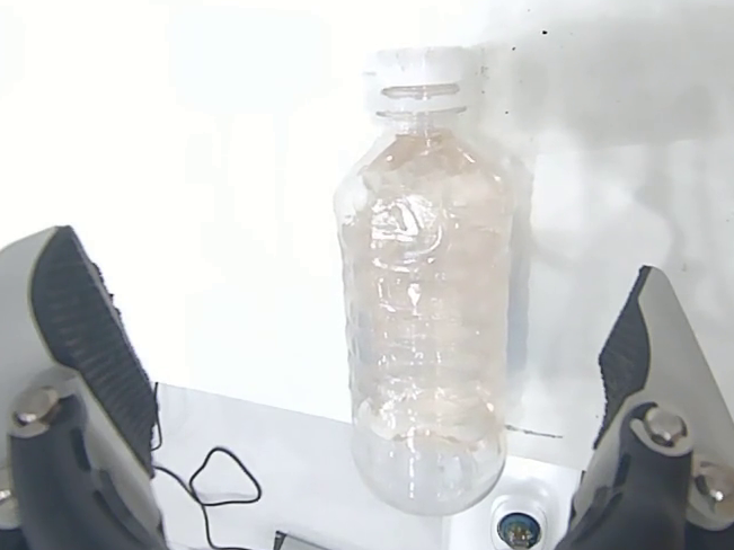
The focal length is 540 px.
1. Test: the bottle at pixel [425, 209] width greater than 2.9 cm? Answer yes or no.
yes
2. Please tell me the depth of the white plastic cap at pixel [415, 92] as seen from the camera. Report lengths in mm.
~178 mm
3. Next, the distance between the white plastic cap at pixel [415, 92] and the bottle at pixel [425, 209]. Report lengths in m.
~0.040 m
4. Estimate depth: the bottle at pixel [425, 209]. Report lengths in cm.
~19.1 cm
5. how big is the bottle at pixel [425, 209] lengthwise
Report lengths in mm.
~187 mm
